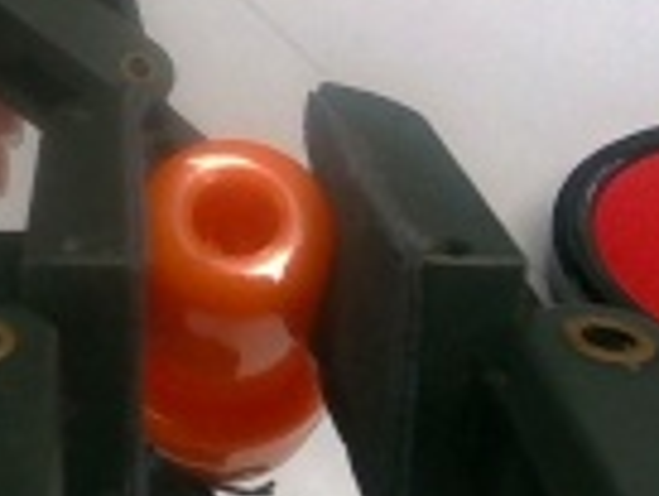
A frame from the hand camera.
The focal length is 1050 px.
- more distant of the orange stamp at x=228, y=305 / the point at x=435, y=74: point at x=435, y=74
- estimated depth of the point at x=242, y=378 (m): 0.098
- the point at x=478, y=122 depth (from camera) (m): 0.249
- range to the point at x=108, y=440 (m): 0.072
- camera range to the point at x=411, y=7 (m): 0.281
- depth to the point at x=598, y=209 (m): 0.213
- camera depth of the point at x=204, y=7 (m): 0.281
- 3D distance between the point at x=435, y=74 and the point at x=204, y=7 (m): 0.066
